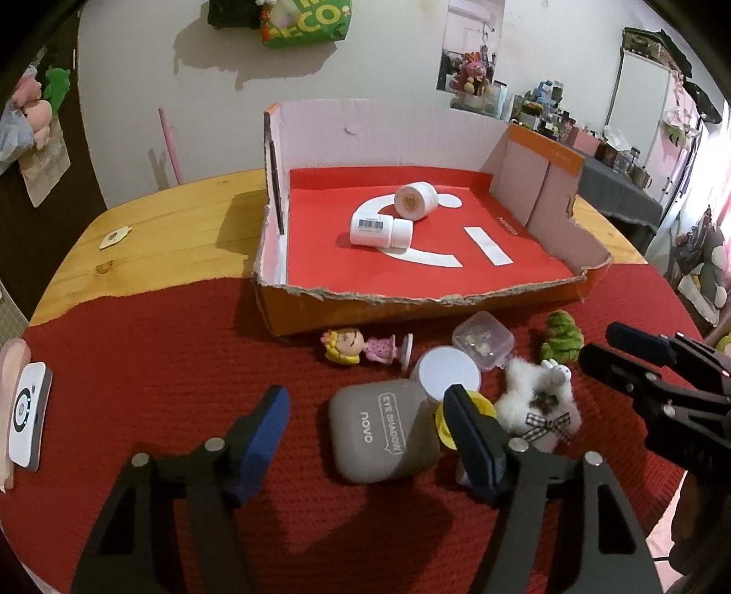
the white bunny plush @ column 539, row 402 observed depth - 135 millimetres
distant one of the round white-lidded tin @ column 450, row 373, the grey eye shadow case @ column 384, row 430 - the round white-lidded tin
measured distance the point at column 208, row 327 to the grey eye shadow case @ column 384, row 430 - 133 millimetres
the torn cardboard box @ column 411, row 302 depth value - 134 millimetres
